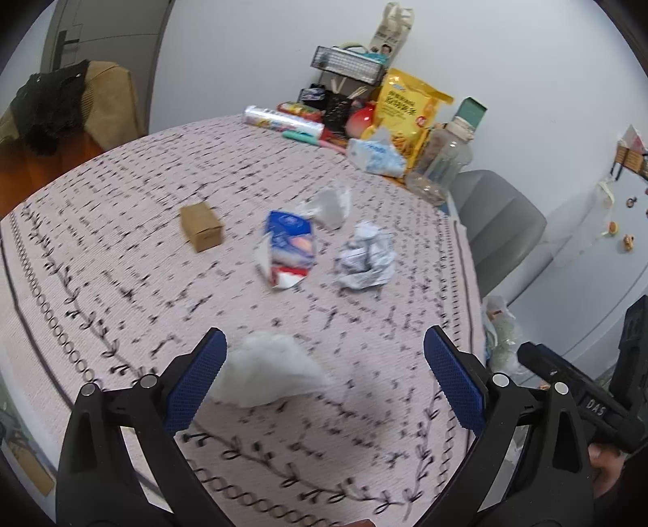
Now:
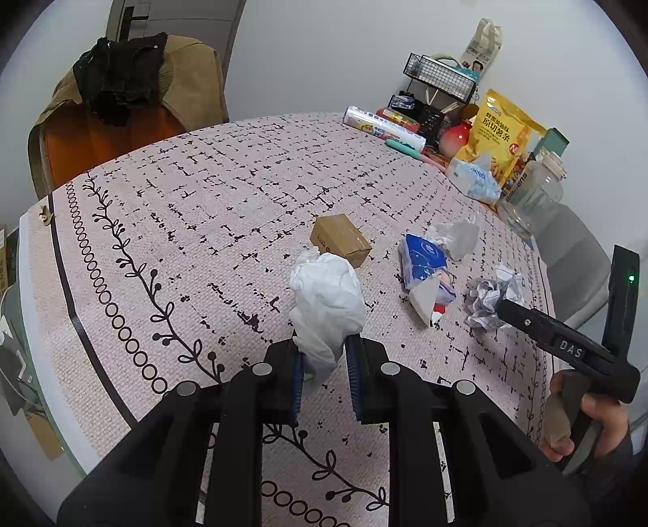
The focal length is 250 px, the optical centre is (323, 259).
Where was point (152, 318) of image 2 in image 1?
[65, 301]
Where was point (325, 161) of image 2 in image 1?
[212, 161]
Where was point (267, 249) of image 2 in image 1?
[146, 239]
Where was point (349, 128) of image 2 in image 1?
[248, 127]
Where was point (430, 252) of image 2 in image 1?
[290, 223]
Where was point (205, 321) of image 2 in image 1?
[98, 298]
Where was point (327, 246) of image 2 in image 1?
[186, 229]
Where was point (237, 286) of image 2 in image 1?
[121, 270]
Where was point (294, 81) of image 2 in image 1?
[213, 88]
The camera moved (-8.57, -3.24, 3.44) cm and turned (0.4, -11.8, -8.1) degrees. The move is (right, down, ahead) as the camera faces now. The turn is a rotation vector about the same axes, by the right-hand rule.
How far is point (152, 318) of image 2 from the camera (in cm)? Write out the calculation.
In image 1: (65, 301)
Lens distortion: too large to triangulate
Depth ≈ 13.7 cm
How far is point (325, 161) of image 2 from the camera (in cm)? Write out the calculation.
In image 1: (212, 161)
Lens distortion: too large to triangulate
Depth ≈ 35.7 cm
